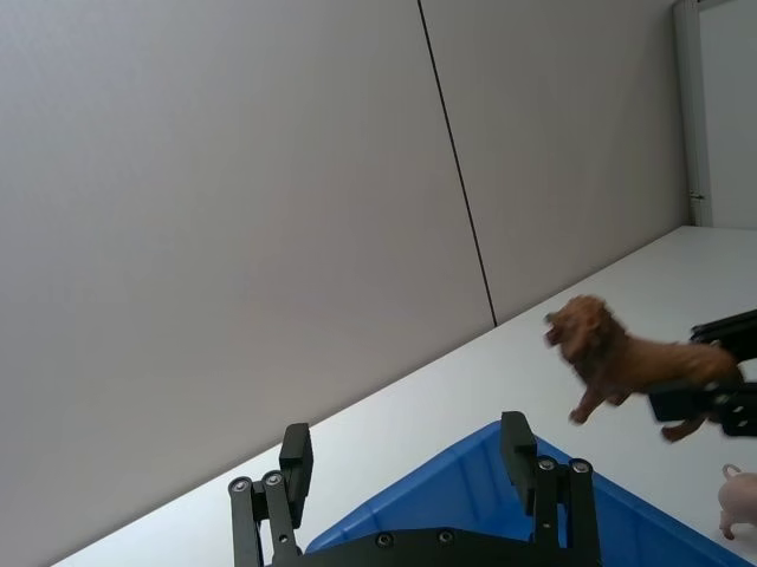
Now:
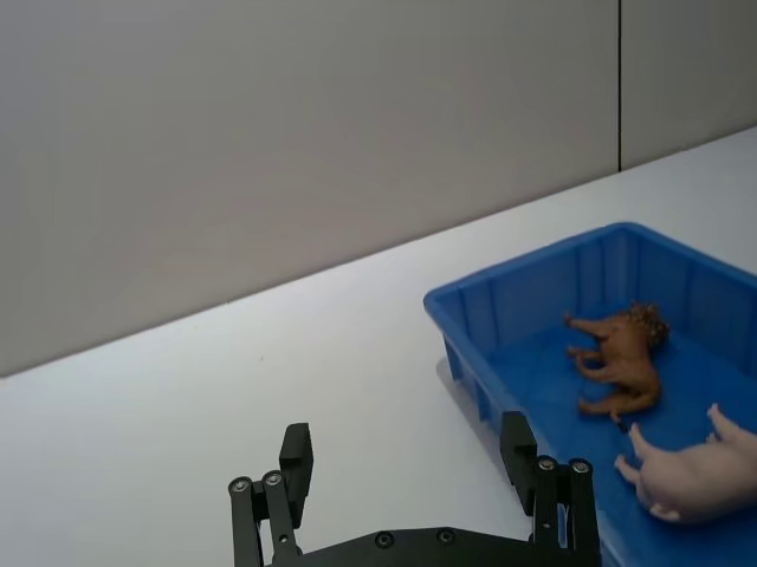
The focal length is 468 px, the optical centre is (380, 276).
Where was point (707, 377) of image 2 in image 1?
out of view
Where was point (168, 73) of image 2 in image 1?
[4, 306]
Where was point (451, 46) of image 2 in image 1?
[317, 240]
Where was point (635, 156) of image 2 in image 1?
[507, 309]
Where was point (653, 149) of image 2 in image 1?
[521, 301]
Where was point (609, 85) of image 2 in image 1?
[470, 253]
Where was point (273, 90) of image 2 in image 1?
[133, 306]
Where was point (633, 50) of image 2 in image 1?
[484, 222]
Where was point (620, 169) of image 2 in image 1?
[495, 323]
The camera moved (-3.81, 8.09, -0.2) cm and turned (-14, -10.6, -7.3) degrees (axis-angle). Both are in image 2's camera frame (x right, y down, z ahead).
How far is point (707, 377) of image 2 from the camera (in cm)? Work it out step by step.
Match in image 1: out of view, so can't triangulate
Depth: about 29.0 cm
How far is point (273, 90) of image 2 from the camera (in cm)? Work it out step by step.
Match in image 1: (133, 306)
Lens distortion: small
Corrected for the turn = (133, 306) rotated by (14, 10.6, 7.3) degrees = (237, 168)
Shift in y = 168 - 90 = 78 px
Pixels from centre = 168 - 276 = -108 px
Depth = (focal length * move down - pixels from centre * move ahead) / shift = (468 * 8.09 - (-108) * (-0.2)) / 78 = (3786.12 - 21.6) / 78 = 3764.52 / 78 = 48.3 cm
